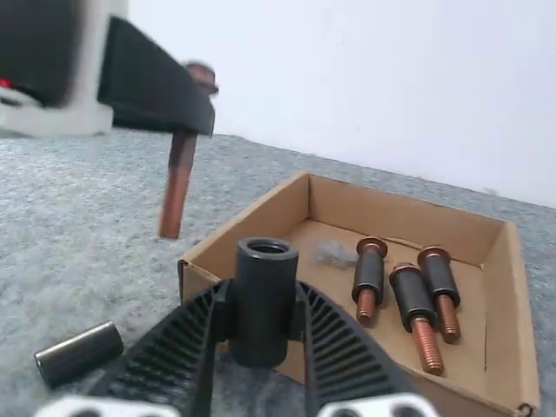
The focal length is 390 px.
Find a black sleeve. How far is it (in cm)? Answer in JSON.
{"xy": [263, 279], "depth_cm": 11.3}
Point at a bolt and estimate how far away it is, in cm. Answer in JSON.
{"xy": [176, 188], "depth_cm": 15.6}
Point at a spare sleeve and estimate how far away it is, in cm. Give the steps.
Pixel: (78, 352)
Endpoints: (72, 337), (88, 373)
Size in the image = √((88 - 72)² + (373 - 337)²) = 39 px
True size ≈ 1.9 cm
Depth = focal length · true size / size in the image = 390 · 1.9 / 39 = 19.0 cm
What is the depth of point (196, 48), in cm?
51.0
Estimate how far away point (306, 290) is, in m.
0.12
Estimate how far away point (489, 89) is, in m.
0.38
